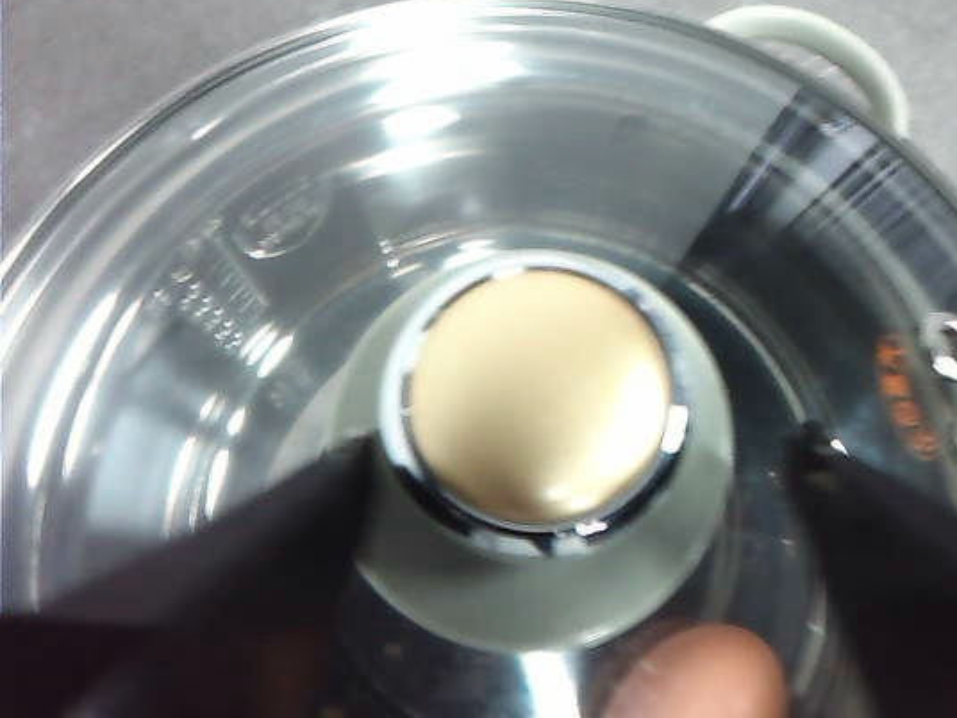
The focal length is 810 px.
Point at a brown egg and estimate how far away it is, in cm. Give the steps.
Pixel: (711, 668)
Edge pixels: (631, 670), (781, 670)
Apparent size = 781 - 631 = 150 px
Physical size ~ 4.1 cm
Depth = focal length * physical size / apparent size = 810 * 4.1 / 150 = 22.1 cm
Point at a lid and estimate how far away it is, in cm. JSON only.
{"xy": [609, 225], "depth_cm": 24.8}
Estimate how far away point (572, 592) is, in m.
0.134
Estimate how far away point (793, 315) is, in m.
0.241
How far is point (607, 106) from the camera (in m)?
0.225
